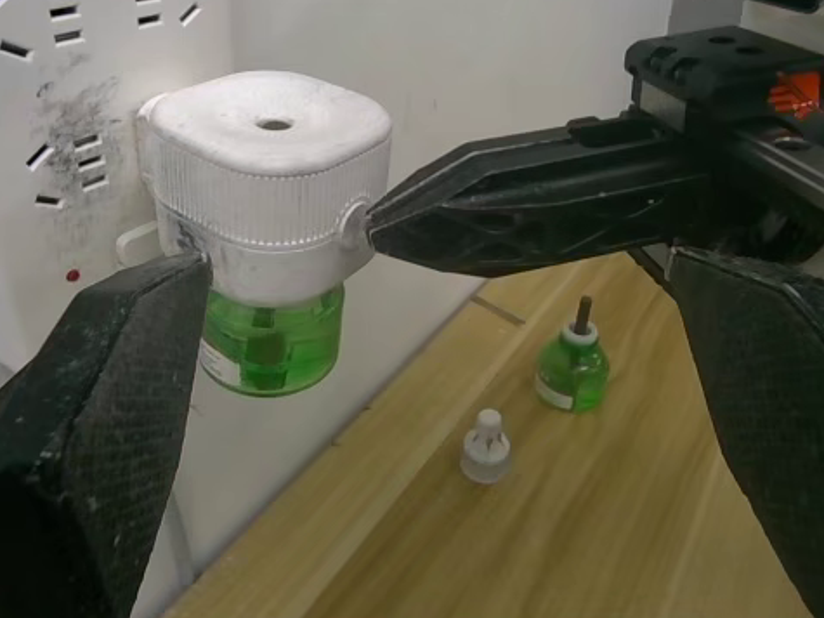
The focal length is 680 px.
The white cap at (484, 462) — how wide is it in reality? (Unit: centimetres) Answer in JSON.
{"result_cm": 2.5}

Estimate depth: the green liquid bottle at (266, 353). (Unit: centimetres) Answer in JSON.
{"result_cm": 17.7}

